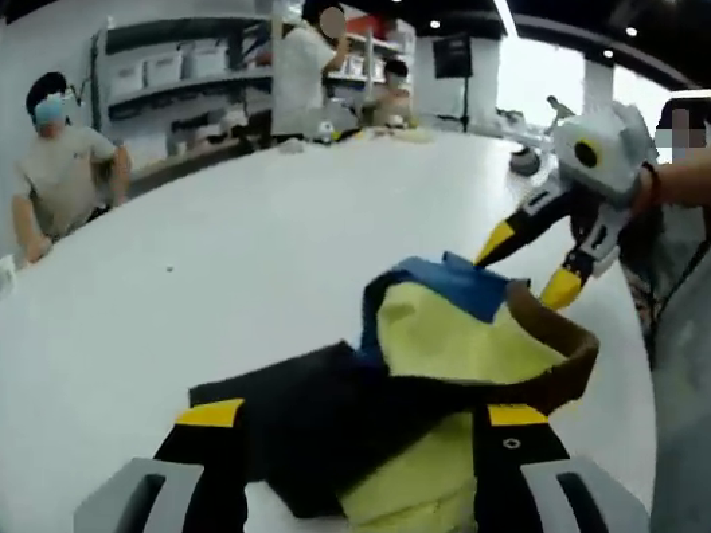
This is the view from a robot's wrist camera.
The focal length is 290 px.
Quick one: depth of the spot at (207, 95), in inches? about 83.5 in
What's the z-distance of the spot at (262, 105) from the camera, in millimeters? about 2516 mm
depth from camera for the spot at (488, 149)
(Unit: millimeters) about 1181 mm
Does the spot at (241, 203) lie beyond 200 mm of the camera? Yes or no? yes
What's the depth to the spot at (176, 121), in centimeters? about 198.7 cm
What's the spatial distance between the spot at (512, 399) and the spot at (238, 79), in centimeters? about 283.0 cm
